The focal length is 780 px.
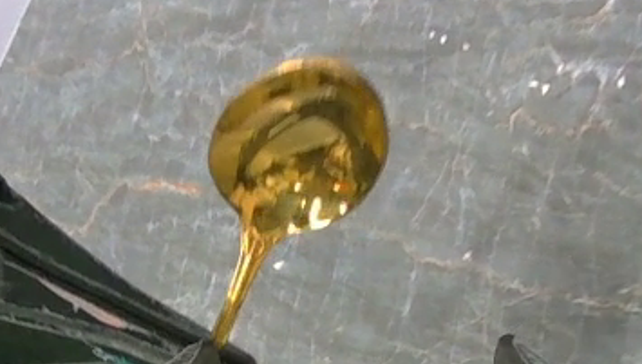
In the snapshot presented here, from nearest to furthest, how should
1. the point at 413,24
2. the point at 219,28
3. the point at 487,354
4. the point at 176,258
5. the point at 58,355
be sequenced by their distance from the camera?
the point at 58,355 < the point at 487,354 < the point at 413,24 < the point at 176,258 < the point at 219,28

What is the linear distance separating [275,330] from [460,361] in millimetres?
104

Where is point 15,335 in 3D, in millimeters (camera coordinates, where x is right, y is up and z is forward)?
(-72, -36, 184)

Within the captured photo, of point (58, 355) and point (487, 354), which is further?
point (487, 354)

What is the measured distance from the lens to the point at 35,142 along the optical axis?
0.573 m

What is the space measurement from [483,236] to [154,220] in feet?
0.711

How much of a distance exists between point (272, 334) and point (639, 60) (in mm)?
203

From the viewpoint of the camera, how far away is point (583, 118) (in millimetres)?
304

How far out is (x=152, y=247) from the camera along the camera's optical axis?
453 mm

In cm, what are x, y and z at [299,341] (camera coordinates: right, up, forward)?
(-1.0, -7.5, 36.2)

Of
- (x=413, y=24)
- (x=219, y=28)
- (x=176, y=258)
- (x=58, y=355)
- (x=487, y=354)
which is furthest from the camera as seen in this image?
(x=219, y=28)

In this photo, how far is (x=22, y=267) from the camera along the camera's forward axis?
0.604 ft

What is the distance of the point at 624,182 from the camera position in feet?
0.936

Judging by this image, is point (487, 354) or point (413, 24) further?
point (413, 24)

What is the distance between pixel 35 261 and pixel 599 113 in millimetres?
213

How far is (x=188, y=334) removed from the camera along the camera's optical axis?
200 mm

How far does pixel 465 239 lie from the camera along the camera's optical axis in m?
0.321

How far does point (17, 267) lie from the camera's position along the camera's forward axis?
0.183 meters

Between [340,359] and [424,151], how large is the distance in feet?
0.327

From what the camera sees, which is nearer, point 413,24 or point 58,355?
point 58,355

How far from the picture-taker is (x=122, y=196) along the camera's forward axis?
486 mm

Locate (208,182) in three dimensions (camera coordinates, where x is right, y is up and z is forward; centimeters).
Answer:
(-6.1, -0.1, 43.8)

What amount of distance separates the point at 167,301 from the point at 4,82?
0.289 meters
